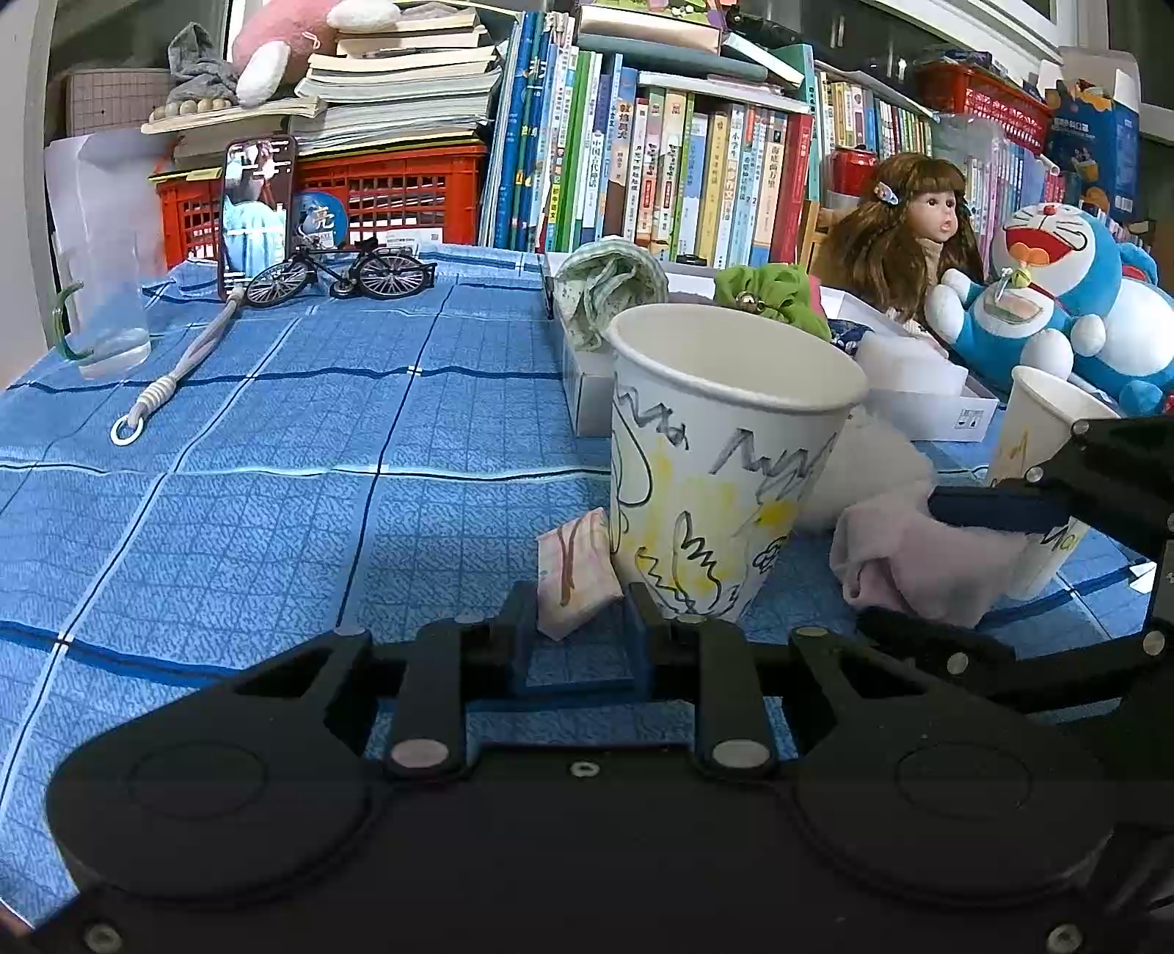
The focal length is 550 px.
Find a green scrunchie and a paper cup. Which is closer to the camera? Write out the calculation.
Green scrunchie: pixel (780, 289), depth ≈ 32.4 cm
Paper cup: pixel (731, 409), depth ≈ 12.2 cm
Depths: 12.2 < 32.4
Closer to the camera: paper cup
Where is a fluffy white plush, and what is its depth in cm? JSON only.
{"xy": [356, 21], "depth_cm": 37.2}
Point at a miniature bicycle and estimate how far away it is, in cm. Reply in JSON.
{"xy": [381, 273], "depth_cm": 46.3}
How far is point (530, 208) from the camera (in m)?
0.526
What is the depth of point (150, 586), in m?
0.150
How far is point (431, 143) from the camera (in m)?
0.441
